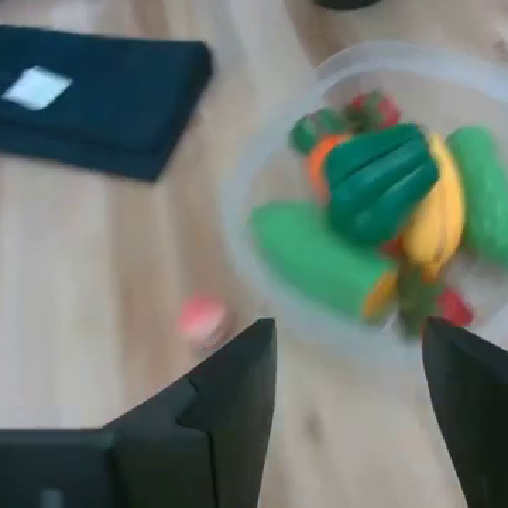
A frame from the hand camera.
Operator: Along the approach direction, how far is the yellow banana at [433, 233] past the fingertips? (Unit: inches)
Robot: 4.8
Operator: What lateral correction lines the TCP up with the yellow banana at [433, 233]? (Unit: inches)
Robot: right: 2.0
